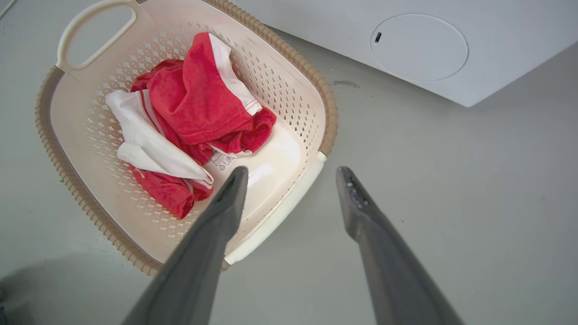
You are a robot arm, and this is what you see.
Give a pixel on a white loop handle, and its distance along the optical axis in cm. x=280, y=211, 21.3 centimeters
